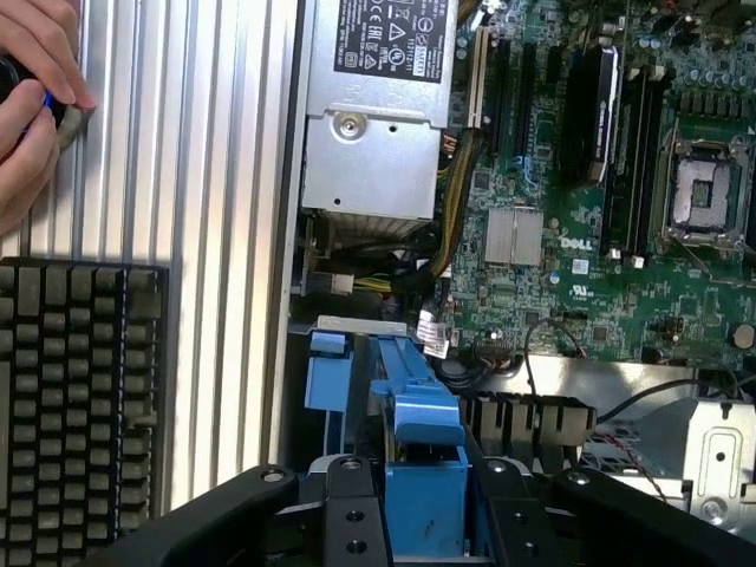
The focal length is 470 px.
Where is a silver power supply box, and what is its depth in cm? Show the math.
Pixel: (382, 62)
Opposite edges: (307, 112), (446, 121)
Size in the image = √((446 − 307)² + (121 − 112)²) = 139 px
True size ≈ 6.5 cm
Depth = focal length × true size ÷ size in the image = 470 × 6.5 ÷ 139 = 22.0 cm
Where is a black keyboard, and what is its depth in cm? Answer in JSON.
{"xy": [83, 333], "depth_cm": 34.8}
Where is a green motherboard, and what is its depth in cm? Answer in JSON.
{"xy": [676, 300], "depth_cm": 38.4}
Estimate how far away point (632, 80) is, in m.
0.356
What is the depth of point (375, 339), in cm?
23.6
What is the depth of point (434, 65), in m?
0.217
